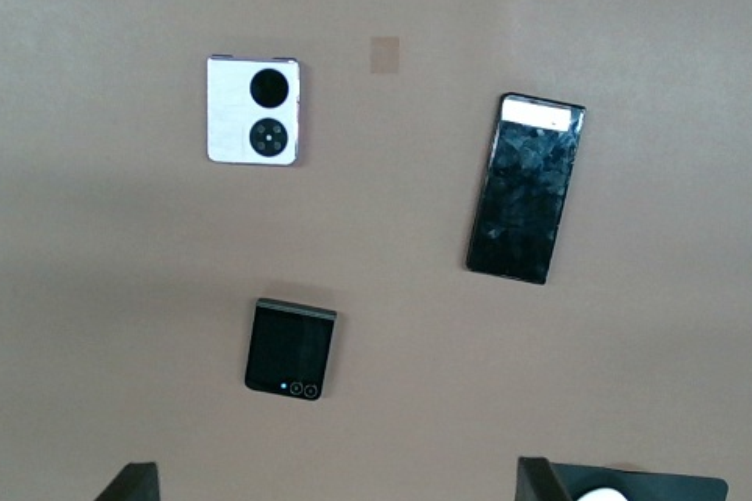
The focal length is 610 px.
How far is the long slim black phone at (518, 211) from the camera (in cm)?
52.6
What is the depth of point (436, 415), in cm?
56.7
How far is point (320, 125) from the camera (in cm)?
51.6
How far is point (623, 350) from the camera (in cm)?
55.5
